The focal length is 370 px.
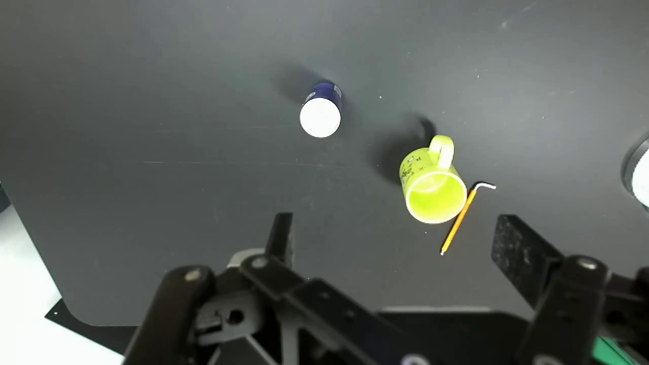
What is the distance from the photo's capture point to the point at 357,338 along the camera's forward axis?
0.077m

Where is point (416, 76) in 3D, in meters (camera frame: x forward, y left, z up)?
(0.558, -0.135, 0.162)

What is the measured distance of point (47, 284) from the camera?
3.660 feet

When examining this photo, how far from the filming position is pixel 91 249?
74.8 cm

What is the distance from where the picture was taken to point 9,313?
1.046 meters

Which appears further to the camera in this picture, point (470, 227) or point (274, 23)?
point (470, 227)

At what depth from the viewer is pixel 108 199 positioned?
69.0cm

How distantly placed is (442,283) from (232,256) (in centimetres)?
41.9

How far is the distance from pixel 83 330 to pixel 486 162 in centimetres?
120.2

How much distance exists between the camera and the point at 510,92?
0.562 metres

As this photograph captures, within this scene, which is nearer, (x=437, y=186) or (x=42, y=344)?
(x=437, y=186)

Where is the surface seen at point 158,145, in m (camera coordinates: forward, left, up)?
(0.632, 0.285, 0.066)

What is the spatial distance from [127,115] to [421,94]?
47.5 cm

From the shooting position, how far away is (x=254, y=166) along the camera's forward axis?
642 millimetres

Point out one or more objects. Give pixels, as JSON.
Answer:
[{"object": "whole stick", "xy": [459, 221]}]

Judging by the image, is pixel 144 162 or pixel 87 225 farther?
pixel 87 225

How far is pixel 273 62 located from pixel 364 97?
5.84 inches

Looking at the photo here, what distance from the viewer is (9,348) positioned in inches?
40.05
